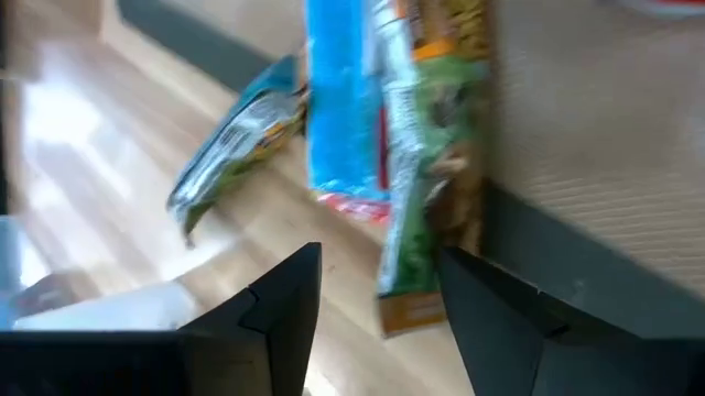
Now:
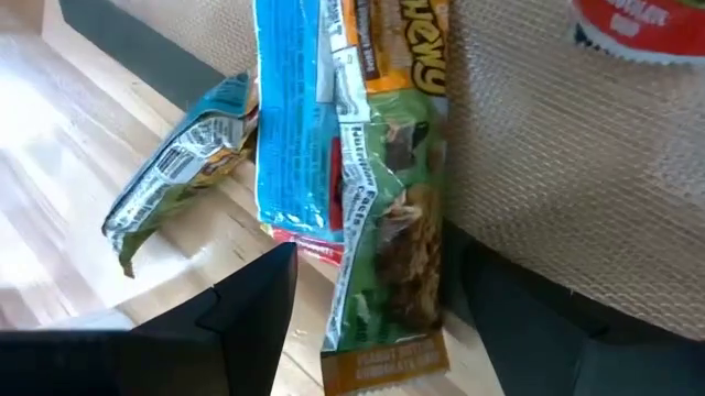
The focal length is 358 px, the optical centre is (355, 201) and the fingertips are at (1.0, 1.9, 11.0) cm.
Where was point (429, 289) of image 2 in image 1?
[471, 236]
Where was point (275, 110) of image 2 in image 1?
[327, 83]
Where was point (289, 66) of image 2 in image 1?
[339, 42]
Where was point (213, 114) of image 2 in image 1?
[268, 92]
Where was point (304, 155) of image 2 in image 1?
[354, 122]
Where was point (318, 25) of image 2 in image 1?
[366, 4]
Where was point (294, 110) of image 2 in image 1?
[344, 82]
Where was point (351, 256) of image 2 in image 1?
[401, 208]
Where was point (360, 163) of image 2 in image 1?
[409, 124]
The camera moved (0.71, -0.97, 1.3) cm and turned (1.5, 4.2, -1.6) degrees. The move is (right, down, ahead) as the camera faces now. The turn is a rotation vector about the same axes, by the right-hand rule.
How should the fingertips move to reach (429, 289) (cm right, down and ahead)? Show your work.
Same point in image 1: (471, 236)
Lens distortion: small
Corrected for the turn = (471, 236) rotated by (-1.5, -4.2, 1.6) degrees = (442, 247)
Shift in y = 247 − 289 = -42 px
Pixels from centre = 247 − 201 = 46 px
Depth = (focal length × move down − pixels from centre × move ahead) / shift = (358 × (-0.97) − 46 × 1.3) / (-42) = (-347.26 − 59.8) / (-42) = -407.06 / (-42) = 9.7 cm
Right of the camera = (x − centre x) × depth / focal length = (429 − 355) × 9.7 / 358 = 2.0 cm
Down from the camera = (y − centre y) × depth / focal length = (289 − 201) × 9.7 / 358 = 2.4 cm
From the fingertips = (right, down, depth) − fingertips = (2.0, 2.4, 9.7) − (1.0, 1.9, 11.0) = (1.0, 0.5, -1.3) cm
Is that point where the fingertips would close? yes
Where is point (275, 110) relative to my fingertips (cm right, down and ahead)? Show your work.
Same point in image 1: (327, 83)
Lens distortion: small
Corrected for the turn = (327, 83) rotated by (-1.5, -4.2, 1.6) degrees = (304, 91)
Shift in x = 304 − 275 = 29 px
Pixels from centre = 304 − 355 = -51 px
Depth = (focal length × move right − pixels from centre × move ahead) / shift = (358 × 0.71 − (-51) × 1.3) / 29 = (254.18 − (-66.3)) / 29 = 320.48 / 29 = 11.1 cm
Right of the camera = (x − centre x) × depth / focal length = (275 − 355) × 11.1 / 358 = -2.5 cm
Down from the camera = (y − centre y) × depth / focal length = (110 − 201) × 11.1 / 358 = -2.8 cm
From the fingertips = (right, down, depth) − fingertips = (-2.5, -2.8, 11.1) − (1.0, 1.9, 11.0) = (-3.5, -4.7, 0.1) cm
Is that point where the fingertips would close? no
